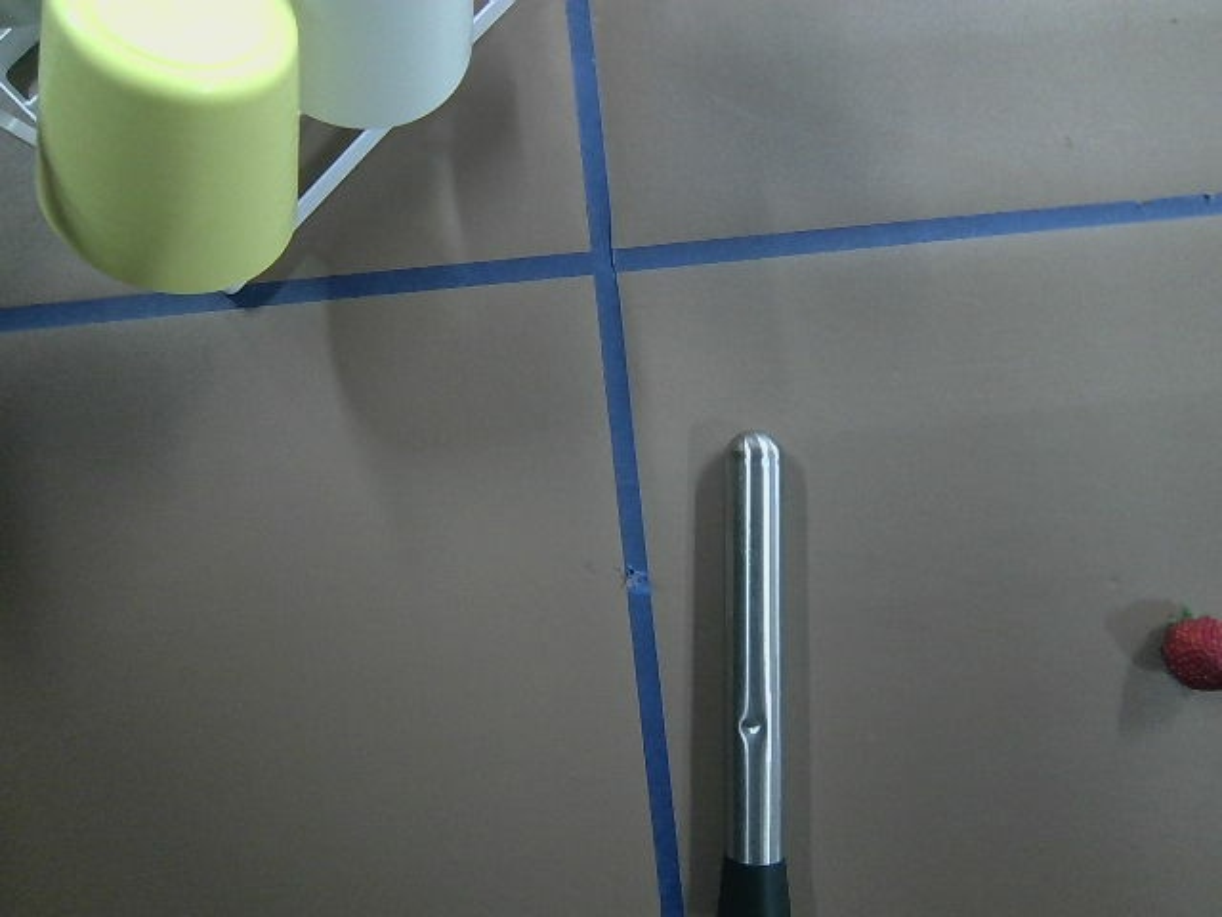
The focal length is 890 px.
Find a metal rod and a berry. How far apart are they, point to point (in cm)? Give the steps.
Metal rod: pixel (753, 463), depth ≈ 35.7 cm
Berry: pixel (1190, 639), depth ≈ 36.5 cm
Gap across the image ≈ 19.6 cm
Depth gap = 36.5 - 35.7 = 0.8 cm
Straight-line distance = √(gap across the image² + depth gap²) = √(19.6² + 0.8²) = 19.6 cm
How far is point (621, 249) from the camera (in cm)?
37.2
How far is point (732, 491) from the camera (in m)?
0.36
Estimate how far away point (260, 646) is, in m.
0.37
